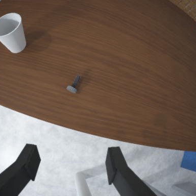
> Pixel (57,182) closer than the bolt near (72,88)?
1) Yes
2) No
2
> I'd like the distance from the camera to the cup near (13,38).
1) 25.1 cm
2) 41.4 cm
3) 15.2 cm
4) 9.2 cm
1
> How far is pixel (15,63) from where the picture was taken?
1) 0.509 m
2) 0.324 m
2
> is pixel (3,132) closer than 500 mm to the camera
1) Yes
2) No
2
